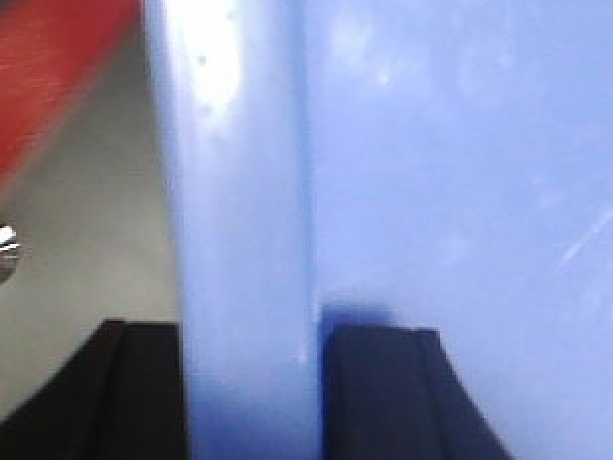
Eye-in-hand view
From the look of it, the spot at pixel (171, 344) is 10.8 centimetres from the camera.
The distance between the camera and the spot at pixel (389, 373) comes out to 10.4 centimetres.
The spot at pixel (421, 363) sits 10.8 centimetres from the camera.
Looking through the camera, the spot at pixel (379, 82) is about 12.2 centimetres away.
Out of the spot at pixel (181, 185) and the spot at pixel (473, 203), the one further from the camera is the spot at pixel (473, 203).
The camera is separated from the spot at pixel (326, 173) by 12.8 centimetres.
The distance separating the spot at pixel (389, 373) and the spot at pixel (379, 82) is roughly 3.8 centimetres.
